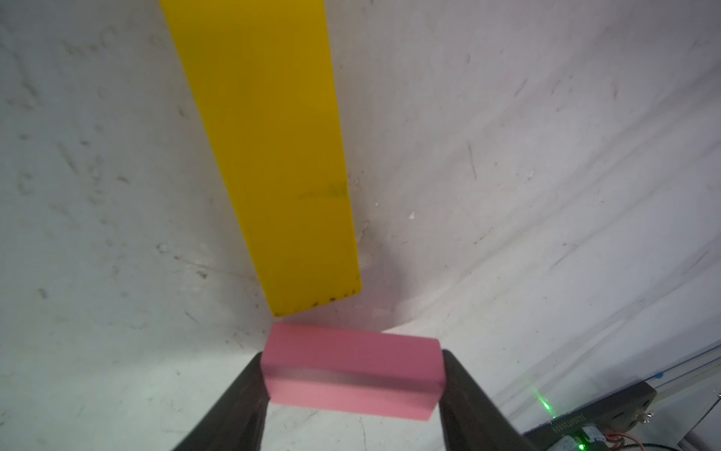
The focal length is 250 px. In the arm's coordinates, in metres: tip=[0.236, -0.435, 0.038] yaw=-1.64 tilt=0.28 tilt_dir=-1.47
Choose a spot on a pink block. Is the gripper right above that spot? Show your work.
Pink block: pixel (351, 371)
Going straight down, the gripper lands at: (354, 365)
Offset right in the image: about -0.004 m
Offset up in the image: about 0.010 m (as if seen from straight overhead; perspective puts the point's pixel below the landing spot)
Image right, in the arm's axes = (cos(yaw), sin(yaw)) = (cos(-1.64), sin(-1.64)) = (-0.069, -0.998)
Image up, in the arm's axes = (-sin(yaw), cos(yaw)) = (0.998, -0.069)
Move = offset right * image right + offset up * image up = -0.004 * (-0.069, -0.998) + 0.010 * (0.998, -0.069) = (0.010, 0.003) m
Target = tip + move = (0.236, -0.435) + (0.010, 0.003) = (0.246, -0.432) m
Distance to move = sqrt(0.010^2 + 0.003^2) = 0.010 m
Lined up (within 0.02 m)? 0.010 < 0.02, so yes
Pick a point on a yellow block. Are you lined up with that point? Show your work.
Yellow block: pixel (273, 156)
Going straight down, the gripper lands at: (354, 365)
Offset right in the image: about -0.020 m
Offset up in the image: about 0.074 m
Image right, in the arm's axes = (cos(yaw), sin(yaw)) = (cos(-1.64), sin(-1.64)) = (-0.069, -0.998)
Image up, in the arm's axes = (-sin(yaw), cos(yaw)) = (0.998, -0.069)
Move = offset right * image right + offset up * image up = -0.020 * (-0.069, -0.998) + 0.074 * (0.998, -0.069) = (0.075, 0.015) m
Target = tip + move = (0.236, -0.435) + (0.075, 0.015) = (0.311, -0.420) m
Distance to move = sqrt(0.075^2 + 0.015^2) = 0.076 m
Lined up (within 0.02 m)? 0.076 >= 0.02, so no
